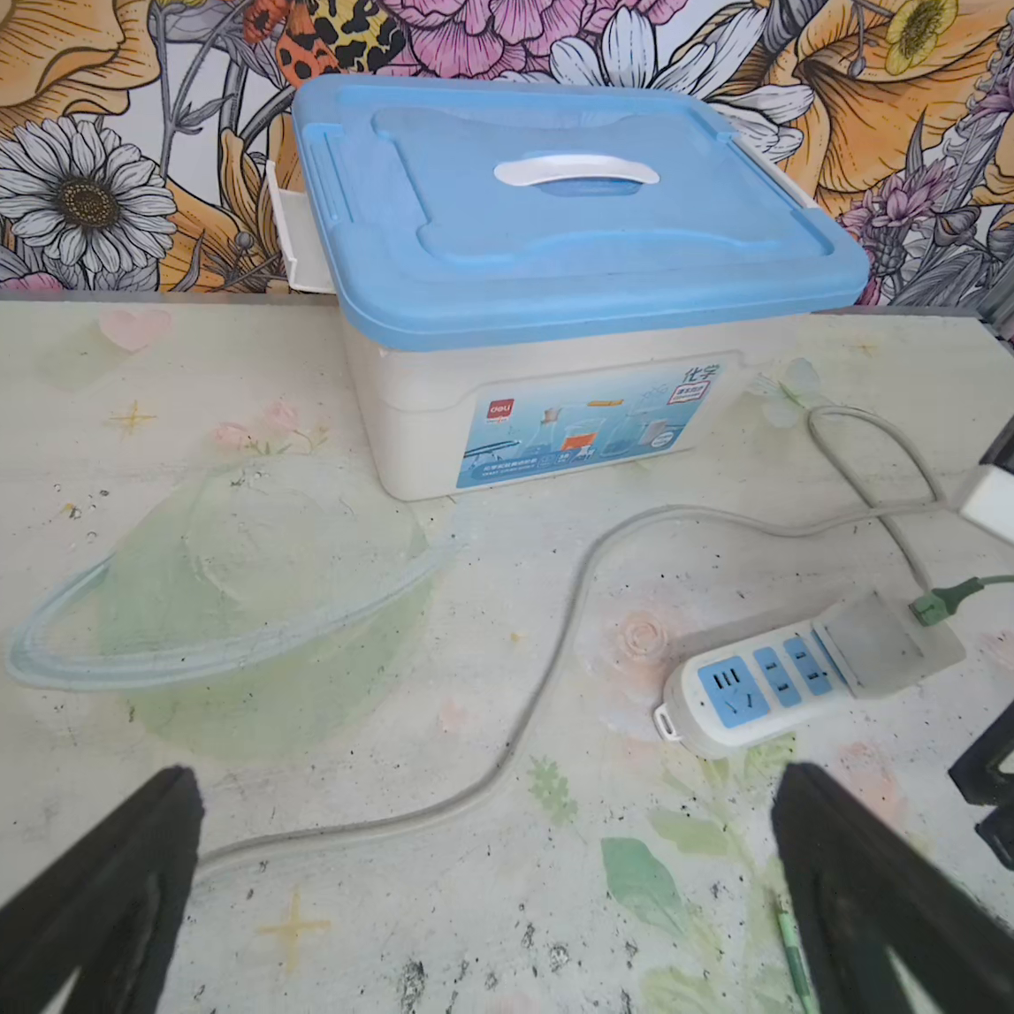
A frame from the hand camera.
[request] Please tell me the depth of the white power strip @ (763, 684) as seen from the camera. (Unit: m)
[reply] Its depth is about 0.357 m.
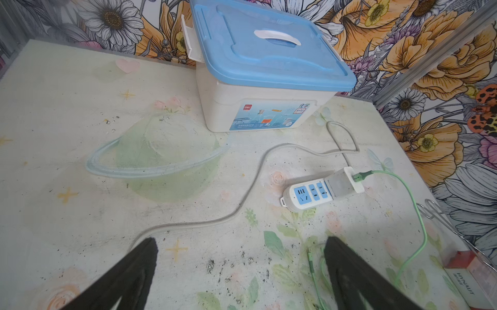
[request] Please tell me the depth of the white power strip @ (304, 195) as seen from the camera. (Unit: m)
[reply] Its depth is about 0.372 m.
